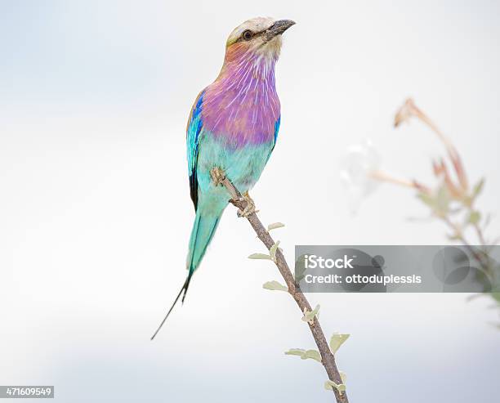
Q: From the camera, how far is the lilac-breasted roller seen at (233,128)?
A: The depth is 87.3 cm.
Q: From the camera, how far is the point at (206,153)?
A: The depth is 88.8 cm.
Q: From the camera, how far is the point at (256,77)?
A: The depth is 88.0 cm.
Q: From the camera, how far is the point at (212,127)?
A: The depth is 88.2 cm.
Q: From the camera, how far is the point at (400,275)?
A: The depth is 78.6 cm.
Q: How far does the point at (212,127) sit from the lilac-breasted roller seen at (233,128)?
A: Somewhere around 2.5 cm.
